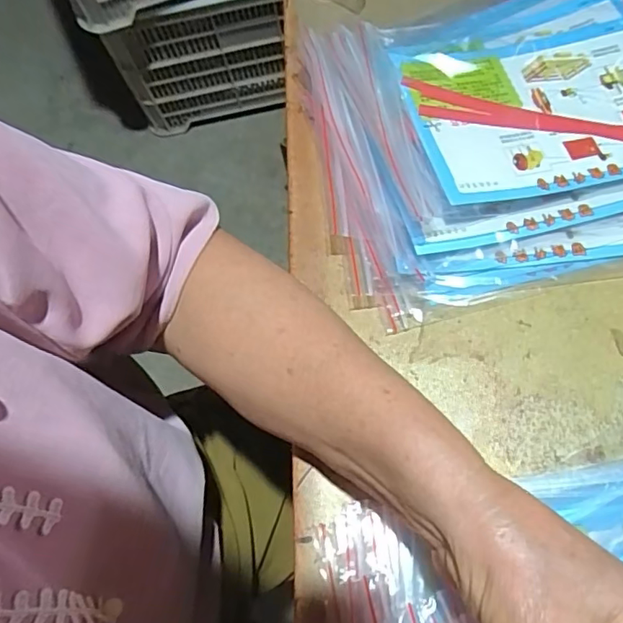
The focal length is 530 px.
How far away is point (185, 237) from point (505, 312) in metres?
0.205

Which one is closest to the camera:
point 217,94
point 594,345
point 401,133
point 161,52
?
point 594,345

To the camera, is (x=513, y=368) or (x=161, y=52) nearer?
(x=513, y=368)

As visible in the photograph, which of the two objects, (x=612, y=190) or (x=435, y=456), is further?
(x=612, y=190)

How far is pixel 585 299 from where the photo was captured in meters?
0.332

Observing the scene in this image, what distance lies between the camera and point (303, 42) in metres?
0.419

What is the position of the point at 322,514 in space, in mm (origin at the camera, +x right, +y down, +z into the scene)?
(8, 115, 295)

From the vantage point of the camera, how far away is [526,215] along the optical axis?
13.77 inches

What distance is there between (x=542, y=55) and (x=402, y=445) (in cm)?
35.2

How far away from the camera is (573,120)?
0.374 meters

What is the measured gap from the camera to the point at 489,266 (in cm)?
34.6

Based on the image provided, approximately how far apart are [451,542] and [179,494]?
8.29 inches

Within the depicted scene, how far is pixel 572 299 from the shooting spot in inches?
13.09

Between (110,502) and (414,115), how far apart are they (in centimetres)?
30.7

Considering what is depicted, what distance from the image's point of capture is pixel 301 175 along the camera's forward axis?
0.390 m

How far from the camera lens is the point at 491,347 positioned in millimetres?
327

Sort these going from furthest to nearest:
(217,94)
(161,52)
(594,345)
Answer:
(217,94)
(161,52)
(594,345)

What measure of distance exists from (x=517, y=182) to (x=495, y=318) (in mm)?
97

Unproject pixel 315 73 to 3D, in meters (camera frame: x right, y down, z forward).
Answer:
(0.006, -0.177, 0.403)

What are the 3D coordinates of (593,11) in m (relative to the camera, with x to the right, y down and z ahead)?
(0.236, -0.248, 0.425)

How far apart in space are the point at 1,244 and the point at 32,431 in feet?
0.275

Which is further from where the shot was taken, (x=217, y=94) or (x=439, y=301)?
(x=217, y=94)

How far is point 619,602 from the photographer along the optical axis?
0.176 m
